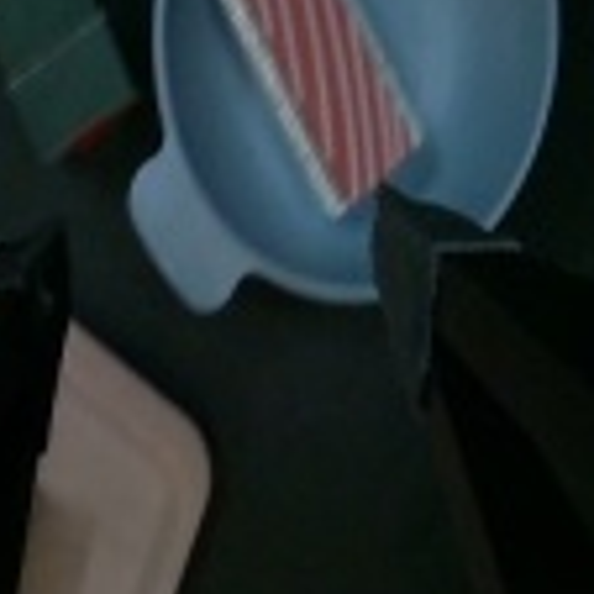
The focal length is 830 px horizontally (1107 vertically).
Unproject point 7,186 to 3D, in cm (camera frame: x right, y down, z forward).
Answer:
(-10.4, -2.9, 28.7)

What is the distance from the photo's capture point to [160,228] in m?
0.249

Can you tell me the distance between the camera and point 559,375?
93 millimetres

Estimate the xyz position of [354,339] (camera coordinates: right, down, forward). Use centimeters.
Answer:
(2.0, 1.1, 30.6)

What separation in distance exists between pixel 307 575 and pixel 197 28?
0.153 metres

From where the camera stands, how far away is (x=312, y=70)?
260mm

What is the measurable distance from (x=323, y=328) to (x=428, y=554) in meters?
0.072

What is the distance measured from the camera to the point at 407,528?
316mm

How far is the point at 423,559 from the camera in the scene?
1.043 feet

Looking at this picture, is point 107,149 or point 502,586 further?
point 107,149

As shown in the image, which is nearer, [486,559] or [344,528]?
[486,559]

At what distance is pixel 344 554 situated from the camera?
1.032ft

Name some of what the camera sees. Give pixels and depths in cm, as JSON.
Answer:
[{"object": "salmon sushi", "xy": [318, 39], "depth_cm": 26.0}]

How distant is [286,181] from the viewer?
0.282m

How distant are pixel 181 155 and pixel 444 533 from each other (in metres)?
0.149

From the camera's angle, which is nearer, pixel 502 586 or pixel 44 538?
pixel 502 586

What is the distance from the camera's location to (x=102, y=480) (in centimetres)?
30.0

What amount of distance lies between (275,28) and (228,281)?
0.203 feet
